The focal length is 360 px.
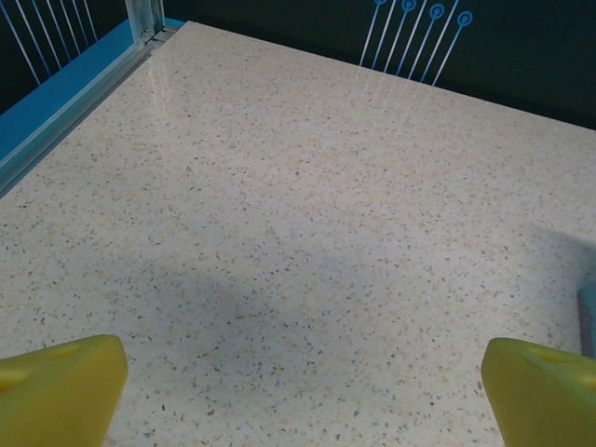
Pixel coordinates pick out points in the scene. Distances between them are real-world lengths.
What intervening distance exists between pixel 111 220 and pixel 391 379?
0.814ft

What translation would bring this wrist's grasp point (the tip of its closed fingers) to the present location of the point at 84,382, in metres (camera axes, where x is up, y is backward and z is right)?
(0.000, 0.016, -0.047)

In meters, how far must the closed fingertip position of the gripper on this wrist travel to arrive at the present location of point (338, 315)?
0.187

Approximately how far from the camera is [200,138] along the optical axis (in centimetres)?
37.1

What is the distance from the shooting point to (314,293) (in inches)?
11.10

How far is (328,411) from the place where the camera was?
23.1cm

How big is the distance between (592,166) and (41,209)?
1.978 feet

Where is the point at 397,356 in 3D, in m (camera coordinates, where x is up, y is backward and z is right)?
(-0.096, -0.261, 0.072)

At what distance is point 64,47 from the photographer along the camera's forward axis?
0.419m

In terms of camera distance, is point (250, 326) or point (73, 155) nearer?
point (250, 326)

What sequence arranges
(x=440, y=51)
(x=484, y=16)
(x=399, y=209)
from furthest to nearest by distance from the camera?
(x=440, y=51) → (x=484, y=16) → (x=399, y=209)

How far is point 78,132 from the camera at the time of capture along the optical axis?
13.78 inches

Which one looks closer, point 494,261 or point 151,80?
point 494,261

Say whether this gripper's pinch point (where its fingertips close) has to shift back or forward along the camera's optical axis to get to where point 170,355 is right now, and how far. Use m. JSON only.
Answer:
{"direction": "forward", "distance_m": 0.145}

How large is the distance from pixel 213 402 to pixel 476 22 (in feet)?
1.712

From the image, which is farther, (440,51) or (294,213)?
(440,51)

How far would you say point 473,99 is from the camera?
1.668 feet

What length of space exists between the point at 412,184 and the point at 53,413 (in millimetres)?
358

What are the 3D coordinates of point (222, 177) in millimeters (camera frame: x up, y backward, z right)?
(43, -343, -72)

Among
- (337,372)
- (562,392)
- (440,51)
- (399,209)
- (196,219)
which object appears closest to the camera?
(562,392)

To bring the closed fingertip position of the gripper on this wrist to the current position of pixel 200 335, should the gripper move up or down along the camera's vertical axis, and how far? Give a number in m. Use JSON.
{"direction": "down", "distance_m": 0.043}

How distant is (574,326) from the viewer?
29.9cm

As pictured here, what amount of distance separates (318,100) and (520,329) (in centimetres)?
32.3

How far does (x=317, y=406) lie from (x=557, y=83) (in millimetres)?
533

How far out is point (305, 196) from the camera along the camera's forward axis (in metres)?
0.343

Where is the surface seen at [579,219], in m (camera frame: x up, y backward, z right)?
(0.004, -0.384, 0.302)

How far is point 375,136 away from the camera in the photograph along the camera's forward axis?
418mm
